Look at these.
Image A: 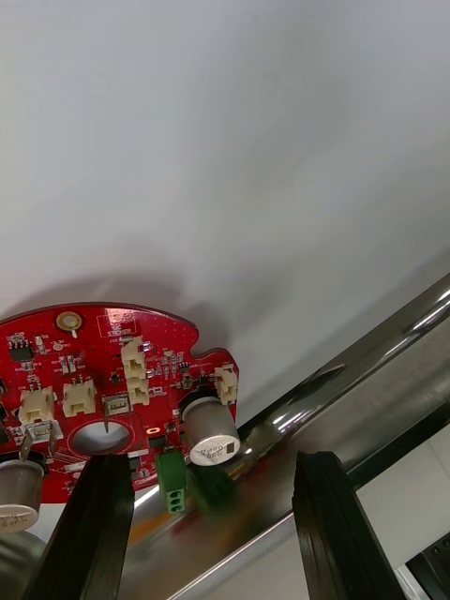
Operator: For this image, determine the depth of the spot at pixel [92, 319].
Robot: 93 mm
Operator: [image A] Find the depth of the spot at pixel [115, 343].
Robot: 99 mm
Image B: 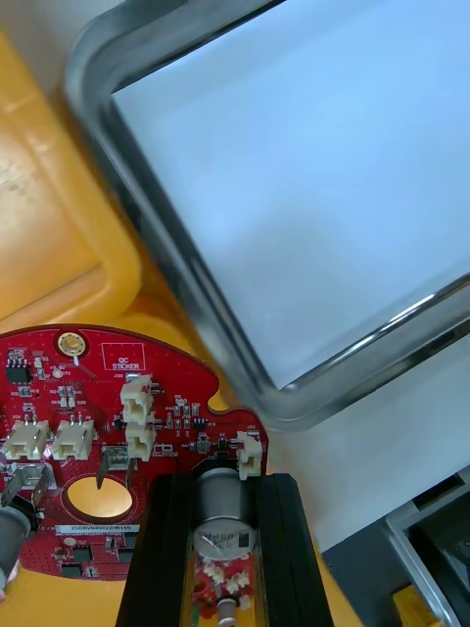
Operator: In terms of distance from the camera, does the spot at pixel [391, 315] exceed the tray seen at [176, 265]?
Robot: yes
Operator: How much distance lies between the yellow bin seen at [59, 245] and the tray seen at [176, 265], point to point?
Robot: 71 mm
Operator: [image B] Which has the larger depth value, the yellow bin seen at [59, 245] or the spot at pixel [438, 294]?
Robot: the spot at pixel [438, 294]
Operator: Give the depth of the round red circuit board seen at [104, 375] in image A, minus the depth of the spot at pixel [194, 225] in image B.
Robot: -132 mm
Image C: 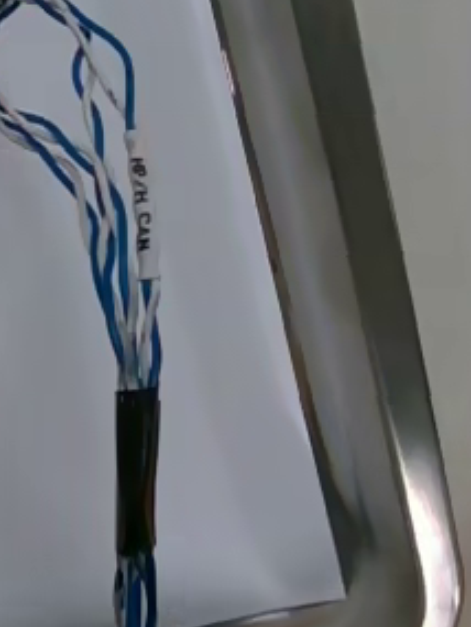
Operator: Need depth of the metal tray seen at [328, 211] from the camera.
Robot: 191 mm
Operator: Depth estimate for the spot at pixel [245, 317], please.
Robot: 218 mm
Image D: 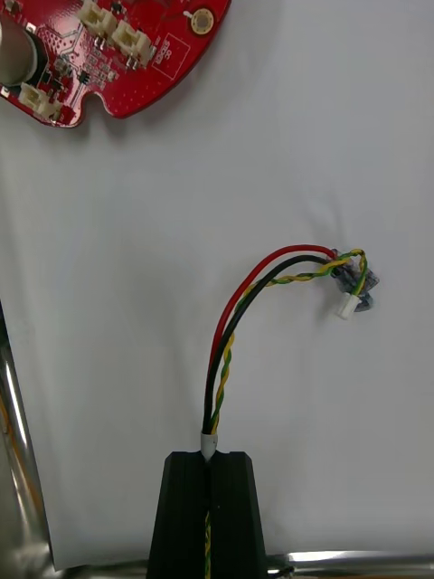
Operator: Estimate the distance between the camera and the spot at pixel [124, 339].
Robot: 137 mm
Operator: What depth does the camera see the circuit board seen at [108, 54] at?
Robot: 98 mm
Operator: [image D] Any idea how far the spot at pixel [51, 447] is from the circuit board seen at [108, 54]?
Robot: 150 mm
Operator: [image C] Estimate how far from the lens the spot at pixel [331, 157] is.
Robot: 183 mm
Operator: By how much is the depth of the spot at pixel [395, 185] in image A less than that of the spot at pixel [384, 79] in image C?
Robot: 96 mm
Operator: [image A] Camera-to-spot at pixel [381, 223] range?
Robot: 120 mm
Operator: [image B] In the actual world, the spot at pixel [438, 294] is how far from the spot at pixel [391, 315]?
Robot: 39 mm
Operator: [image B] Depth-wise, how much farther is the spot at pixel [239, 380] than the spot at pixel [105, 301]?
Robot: 72 mm
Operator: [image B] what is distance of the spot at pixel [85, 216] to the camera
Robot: 163 mm
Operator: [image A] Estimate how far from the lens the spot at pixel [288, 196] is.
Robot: 109 mm
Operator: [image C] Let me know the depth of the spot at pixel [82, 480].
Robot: 221 mm
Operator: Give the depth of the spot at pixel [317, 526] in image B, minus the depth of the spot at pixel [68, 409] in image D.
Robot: 176 mm
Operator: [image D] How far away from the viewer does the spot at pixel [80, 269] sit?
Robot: 129 mm
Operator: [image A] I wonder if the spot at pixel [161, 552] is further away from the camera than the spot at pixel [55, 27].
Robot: yes
